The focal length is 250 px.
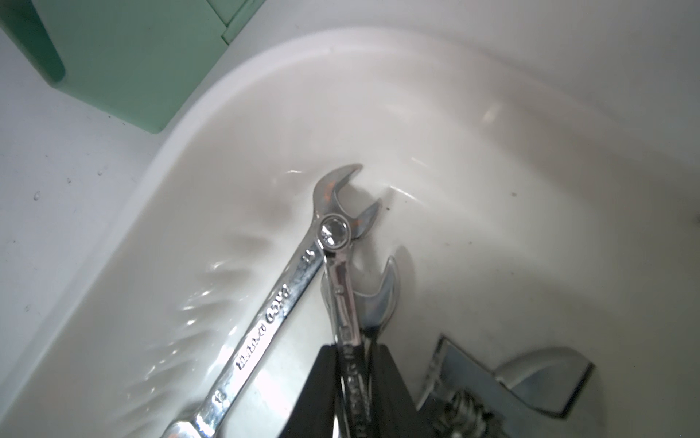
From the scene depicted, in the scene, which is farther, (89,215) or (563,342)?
(89,215)

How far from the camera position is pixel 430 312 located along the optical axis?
10.1 centimetres

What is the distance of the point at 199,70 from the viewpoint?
0.415 ft

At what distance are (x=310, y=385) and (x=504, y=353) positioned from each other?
7.6 centimetres

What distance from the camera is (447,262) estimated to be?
101mm

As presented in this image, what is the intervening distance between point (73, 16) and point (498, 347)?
193 millimetres

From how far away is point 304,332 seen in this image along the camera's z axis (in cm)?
10.8

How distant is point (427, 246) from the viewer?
4.04 inches

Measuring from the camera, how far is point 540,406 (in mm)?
84

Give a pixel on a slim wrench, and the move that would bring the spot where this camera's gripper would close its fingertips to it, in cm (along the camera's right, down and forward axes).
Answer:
(343, 296), offset (-0.3, -2.4, -0.6)

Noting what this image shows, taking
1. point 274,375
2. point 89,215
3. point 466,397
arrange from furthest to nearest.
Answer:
point 89,215, point 274,375, point 466,397

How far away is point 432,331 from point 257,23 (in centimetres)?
16.1

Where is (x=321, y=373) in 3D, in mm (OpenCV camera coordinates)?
(-9, 45, 77)

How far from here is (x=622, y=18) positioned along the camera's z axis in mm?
104

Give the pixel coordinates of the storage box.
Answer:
(265, 132)

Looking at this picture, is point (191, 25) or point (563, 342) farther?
point (191, 25)

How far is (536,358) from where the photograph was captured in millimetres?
91

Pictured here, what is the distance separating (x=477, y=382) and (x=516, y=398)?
0.043 feet

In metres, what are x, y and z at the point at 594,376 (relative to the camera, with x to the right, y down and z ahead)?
(0.083, 0.050, 0.083)
